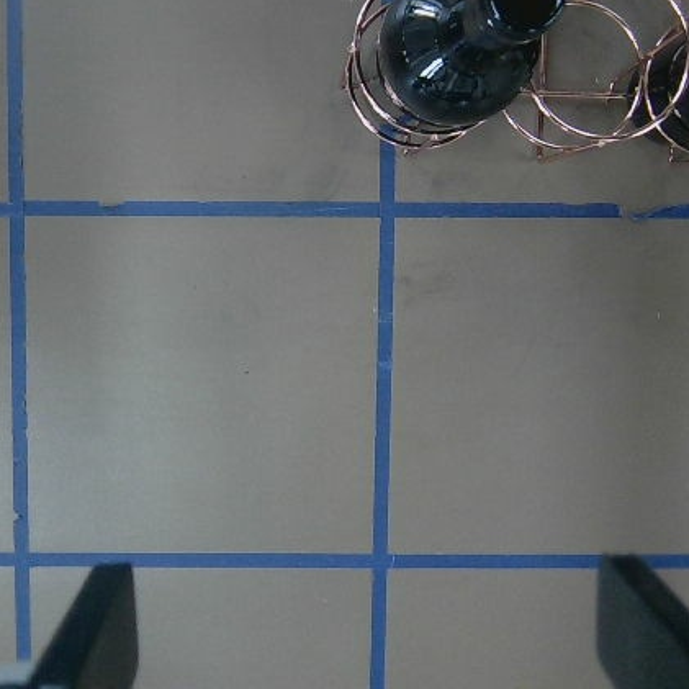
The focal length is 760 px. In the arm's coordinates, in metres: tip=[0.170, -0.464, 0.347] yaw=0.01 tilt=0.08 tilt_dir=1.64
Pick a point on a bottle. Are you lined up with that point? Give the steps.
Bottle: pixel (485, 41)
Where the gripper would land: (327, 374)
Offset right in the picture ~ 0.053 m
Offset up in the picture ~ 0.146 m
Picture right, in the arm's axes = (cos(yaw), sin(yaw)) = (cos(0.01), sin(0.01)) = (1.000, 0.010)
Picture up, in the arm's axes = (-sin(yaw), cos(yaw)) = (-0.010, 1.000)
Move = offset right * picture right + offset up * picture up = 0.053 * (1.000, 0.010) + 0.146 * (-0.010, 1.000) = (0.052, 0.147) m
Goal = tip + move = (0.170, -0.464) + (0.052, 0.147) = (0.222, -0.317) m
Distance to move = sqrt(0.052**2 + 0.147**2) = 0.156 m
Lined up (within 0.02 m)? 0.156 >= 0.02, so no
